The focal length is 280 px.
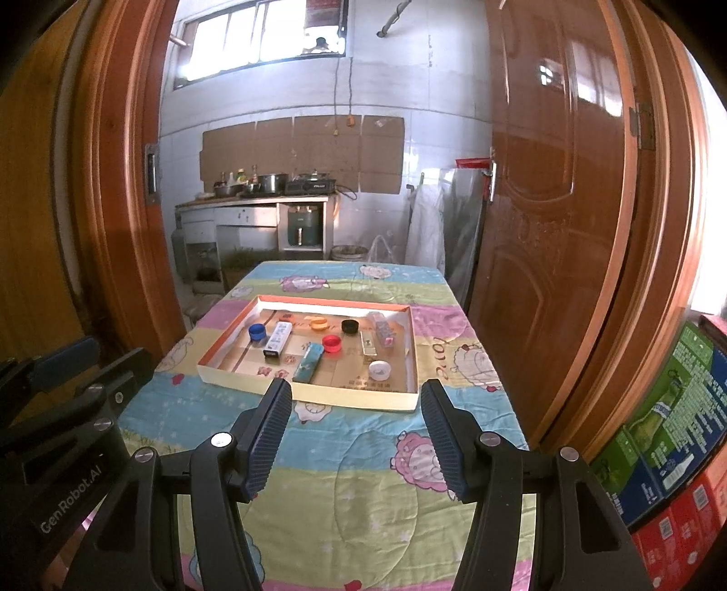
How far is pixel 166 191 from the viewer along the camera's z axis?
6.969 feet

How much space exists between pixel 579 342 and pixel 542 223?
35.8 centimetres

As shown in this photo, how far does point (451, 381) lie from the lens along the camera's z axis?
0.379 metres

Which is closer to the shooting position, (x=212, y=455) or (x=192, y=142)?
(x=212, y=455)

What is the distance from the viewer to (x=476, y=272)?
132.2 centimetres

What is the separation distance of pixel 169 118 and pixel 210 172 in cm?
86.1

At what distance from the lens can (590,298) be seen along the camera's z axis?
431mm

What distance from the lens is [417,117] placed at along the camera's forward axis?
71.54 inches

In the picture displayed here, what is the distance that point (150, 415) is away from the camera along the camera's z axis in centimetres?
27.9

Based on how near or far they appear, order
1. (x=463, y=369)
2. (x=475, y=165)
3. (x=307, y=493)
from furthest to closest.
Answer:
(x=475, y=165) → (x=463, y=369) → (x=307, y=493)

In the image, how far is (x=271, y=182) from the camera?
174.5cm

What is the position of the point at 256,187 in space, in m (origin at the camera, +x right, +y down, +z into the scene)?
(-0.713, -0.858, 1.729)

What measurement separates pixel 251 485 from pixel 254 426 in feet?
0.071

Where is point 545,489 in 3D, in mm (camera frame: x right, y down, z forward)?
(56, 54, 57)

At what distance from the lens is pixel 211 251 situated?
1943mm

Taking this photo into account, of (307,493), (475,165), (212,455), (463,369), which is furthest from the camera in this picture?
(475,165)

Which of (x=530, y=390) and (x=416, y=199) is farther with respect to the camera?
(x=416, y=199)

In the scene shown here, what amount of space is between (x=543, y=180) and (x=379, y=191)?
65.46 inches

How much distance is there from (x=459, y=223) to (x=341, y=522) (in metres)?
1.810

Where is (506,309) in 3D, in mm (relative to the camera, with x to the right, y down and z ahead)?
(518, -7, 888)

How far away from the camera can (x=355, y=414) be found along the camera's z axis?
1.059ft

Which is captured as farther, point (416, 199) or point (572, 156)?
point (416, 199)

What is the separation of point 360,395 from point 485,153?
2378mm
